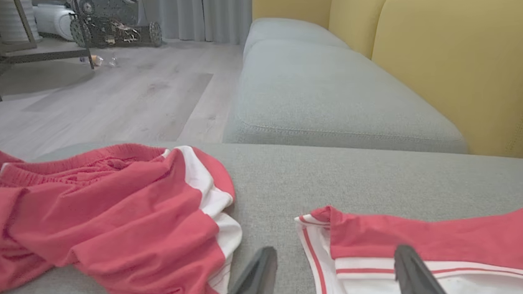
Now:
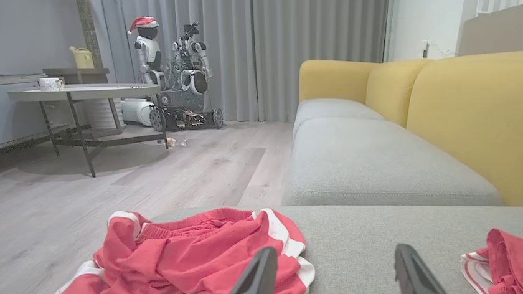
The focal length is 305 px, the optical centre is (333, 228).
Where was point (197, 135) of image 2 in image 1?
[130, 54]
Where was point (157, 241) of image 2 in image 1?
[8, 191]
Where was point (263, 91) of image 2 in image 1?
[210, 4]
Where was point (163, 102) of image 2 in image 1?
[86, 10]
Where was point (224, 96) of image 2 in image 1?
[162, 7]
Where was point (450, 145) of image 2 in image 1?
[417, 82]
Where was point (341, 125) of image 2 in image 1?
[297, 50]
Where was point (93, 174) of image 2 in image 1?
out of view
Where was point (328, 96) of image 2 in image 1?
[286, 17]
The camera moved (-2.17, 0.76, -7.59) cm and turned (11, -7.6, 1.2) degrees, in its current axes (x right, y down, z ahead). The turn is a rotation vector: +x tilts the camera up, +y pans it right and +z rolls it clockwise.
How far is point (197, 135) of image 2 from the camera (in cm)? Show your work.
Same point in image 1: (130, 54)
Lens distortion: too large to triangulate
Depth ≈ 280.1 cm
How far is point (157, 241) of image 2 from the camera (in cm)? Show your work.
Same point in image 1: (8, 191)
Lens distortion: too large to triangulate
Depth ≈ 31.3 cm
